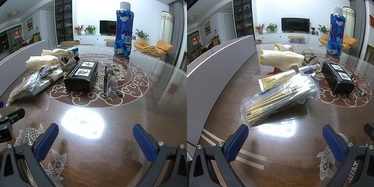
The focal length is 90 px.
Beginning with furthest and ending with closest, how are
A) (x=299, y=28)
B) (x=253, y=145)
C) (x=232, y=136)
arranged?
(x=299, y=28) > (x=253, y=145) > (x=232, y=136)

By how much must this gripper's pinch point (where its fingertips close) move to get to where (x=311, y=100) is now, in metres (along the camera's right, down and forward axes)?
(0.053, -0.028, 0.033)

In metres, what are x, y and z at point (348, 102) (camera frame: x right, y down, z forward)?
(0.146, 0.017, 0.147)

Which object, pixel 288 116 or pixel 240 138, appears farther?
pixel 288 116

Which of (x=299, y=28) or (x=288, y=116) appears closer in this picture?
(x=288, y=116)

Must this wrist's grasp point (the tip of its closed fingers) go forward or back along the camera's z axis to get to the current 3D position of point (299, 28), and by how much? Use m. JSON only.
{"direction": "forward", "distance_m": 2.226}

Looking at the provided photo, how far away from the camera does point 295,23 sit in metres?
2.26

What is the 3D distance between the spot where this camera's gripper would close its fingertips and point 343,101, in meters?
0.13

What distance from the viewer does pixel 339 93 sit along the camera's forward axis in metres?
0.17

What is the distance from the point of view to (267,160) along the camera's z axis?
90 mm

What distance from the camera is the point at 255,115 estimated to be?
0.439ft

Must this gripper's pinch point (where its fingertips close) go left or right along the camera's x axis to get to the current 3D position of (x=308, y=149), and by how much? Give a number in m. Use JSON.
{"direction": "right", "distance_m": 0.031}

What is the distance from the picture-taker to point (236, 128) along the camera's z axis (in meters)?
0.13

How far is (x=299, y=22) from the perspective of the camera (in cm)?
220.6

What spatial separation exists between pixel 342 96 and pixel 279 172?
0.19 meters

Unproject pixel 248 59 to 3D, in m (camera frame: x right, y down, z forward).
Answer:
(-0.135, -0.142, 0.330)

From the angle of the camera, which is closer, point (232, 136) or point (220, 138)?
point (232, 136)

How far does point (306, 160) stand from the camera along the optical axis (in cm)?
8.8

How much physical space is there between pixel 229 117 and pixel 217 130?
0.04 metres

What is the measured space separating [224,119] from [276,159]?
120 mm

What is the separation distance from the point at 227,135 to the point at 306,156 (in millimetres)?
129

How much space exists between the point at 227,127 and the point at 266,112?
80 millimetres

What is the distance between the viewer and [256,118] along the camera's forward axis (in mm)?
134

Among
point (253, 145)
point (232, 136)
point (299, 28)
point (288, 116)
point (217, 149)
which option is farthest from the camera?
point (299, 28)

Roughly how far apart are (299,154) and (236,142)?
0.08 meters

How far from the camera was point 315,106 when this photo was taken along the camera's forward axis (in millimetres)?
151

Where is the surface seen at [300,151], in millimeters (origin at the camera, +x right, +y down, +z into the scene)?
(27, 78, 98)
